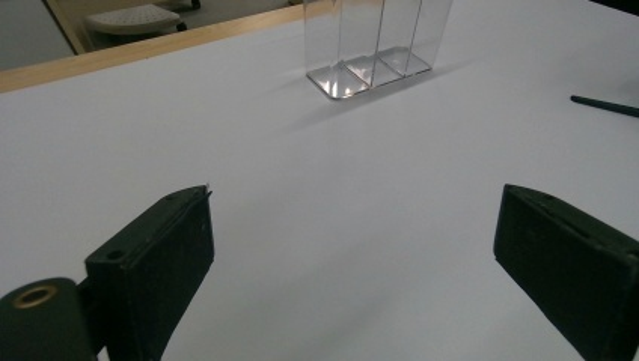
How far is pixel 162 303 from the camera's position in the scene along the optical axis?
2.73 inches

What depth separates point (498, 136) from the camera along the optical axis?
27.4 centimetres

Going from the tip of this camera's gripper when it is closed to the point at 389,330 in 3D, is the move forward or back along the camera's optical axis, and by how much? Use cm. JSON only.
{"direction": "forward", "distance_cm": 5.6}

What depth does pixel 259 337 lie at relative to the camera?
166 mm

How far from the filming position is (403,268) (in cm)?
19.2

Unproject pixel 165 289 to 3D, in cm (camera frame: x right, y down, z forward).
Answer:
(-3.3, 2.4, 7.0)

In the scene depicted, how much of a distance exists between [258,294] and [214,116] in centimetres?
17.1

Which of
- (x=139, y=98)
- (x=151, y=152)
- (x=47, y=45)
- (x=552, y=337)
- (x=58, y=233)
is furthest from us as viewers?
(x=47, y=45)

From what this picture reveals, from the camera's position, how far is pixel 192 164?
249 mm

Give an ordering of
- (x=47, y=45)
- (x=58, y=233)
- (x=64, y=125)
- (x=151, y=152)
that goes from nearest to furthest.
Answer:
(x=58, y=233)
(x=151, y=152)
(x=64, y=125)
(x=47, y=45)

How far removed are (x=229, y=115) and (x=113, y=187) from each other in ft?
0.358

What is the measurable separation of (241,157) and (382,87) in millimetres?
157

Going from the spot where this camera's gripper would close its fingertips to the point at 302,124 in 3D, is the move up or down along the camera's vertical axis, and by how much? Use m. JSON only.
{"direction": "up", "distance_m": 0.055}

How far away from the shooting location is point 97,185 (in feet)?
0.765

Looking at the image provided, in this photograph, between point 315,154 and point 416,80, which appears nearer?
point 315,154

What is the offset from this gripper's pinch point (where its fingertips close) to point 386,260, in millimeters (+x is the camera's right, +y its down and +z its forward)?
(30, 42, 83)

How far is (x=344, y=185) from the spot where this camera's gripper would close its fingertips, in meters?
0.123

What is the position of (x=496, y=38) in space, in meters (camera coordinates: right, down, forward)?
(0.217, -0.173, 0.395)

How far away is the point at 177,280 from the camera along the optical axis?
0.075 m

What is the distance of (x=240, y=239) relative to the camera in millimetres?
204

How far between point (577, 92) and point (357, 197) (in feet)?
0.870

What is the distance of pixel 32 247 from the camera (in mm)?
199

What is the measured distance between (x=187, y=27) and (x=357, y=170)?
6.006ft

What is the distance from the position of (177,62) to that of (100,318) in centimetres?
34.7

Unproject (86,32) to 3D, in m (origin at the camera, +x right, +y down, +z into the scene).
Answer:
(-1.115, -0.711, 1.557)

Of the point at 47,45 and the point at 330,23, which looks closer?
the point at 330,23
